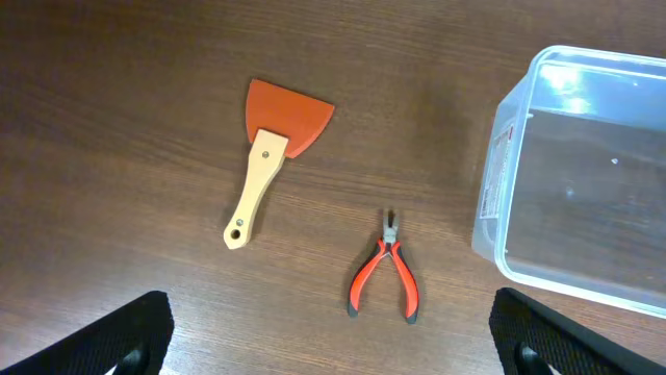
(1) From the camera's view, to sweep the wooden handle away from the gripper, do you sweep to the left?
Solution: Yes
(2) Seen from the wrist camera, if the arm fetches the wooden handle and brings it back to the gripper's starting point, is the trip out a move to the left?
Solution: Yes
